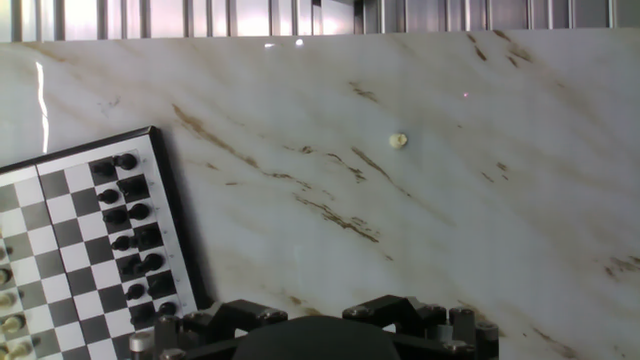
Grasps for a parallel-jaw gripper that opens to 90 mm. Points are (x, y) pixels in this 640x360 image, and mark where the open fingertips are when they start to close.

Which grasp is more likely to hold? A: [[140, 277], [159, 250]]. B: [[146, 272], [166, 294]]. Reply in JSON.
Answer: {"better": "A", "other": "finger_hits_object"}

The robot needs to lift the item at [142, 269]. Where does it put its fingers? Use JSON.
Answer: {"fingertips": [[141, 246], [159, 279]]}

